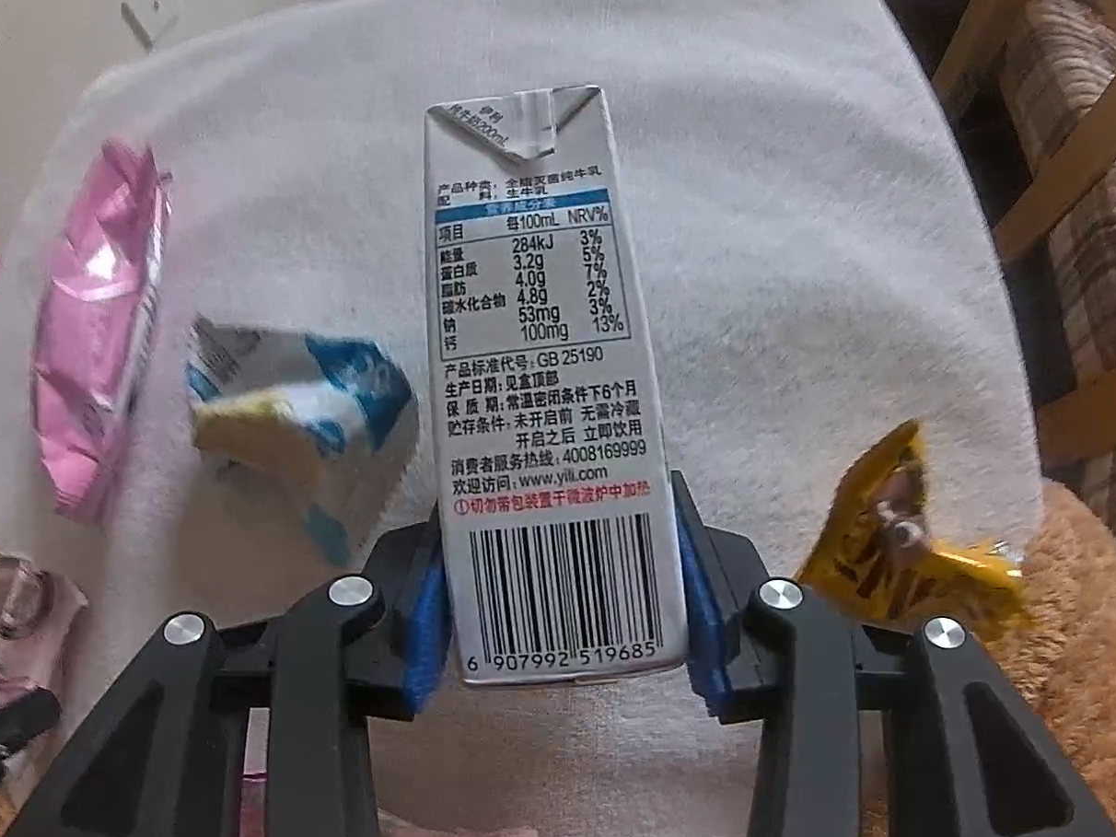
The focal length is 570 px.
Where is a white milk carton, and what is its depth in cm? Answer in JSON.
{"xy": [549, 440], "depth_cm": 8.8}
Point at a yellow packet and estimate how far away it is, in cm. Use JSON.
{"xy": [881, 581], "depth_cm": 11.9}
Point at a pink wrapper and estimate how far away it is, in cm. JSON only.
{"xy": [98, 311], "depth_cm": 15.6}
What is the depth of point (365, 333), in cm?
18.0
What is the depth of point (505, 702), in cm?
13.5
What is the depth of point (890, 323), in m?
0.162
